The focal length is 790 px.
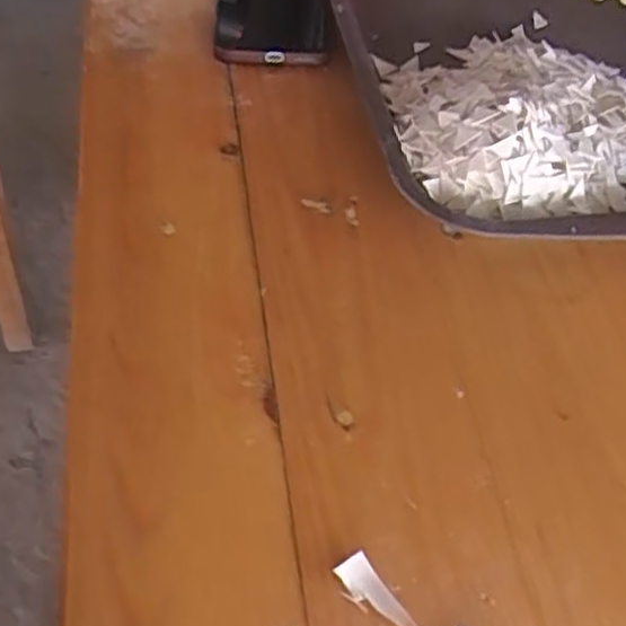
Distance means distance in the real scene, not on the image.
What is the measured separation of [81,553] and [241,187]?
0.683 feet

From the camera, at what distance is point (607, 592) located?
0.328m

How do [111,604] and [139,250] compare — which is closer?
[111,604]

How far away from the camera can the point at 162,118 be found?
0.455 metres

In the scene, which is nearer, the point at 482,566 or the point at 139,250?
the point at 482,566

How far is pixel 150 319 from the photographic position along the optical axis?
0.373 meters

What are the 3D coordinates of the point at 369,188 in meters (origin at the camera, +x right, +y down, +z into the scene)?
(0.031, -0.069, 0.435)

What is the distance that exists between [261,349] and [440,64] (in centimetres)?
25.2

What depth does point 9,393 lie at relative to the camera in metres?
1.133

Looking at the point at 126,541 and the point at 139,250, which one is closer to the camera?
the point at 126,541

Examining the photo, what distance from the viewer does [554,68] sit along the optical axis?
493 mm

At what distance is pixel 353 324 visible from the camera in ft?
1.277

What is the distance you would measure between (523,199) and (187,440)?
0.222 meters

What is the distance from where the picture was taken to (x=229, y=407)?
0.353 m

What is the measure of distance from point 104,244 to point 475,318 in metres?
0.191

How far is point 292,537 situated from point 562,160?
10.10 inches

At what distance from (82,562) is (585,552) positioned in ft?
0.666

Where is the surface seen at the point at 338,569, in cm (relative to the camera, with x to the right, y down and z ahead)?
(1.0, 9.9, 31.6)

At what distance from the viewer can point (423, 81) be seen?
1.601ft

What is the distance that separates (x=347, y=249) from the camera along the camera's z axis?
16.38 inches

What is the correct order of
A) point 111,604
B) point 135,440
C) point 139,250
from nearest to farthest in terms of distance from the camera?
point 111,604 < point 135,440 < point 139,250

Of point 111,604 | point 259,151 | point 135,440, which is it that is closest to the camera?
point 111,604

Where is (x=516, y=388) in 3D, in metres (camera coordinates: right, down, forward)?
(0.096, 0.035, 0.378)
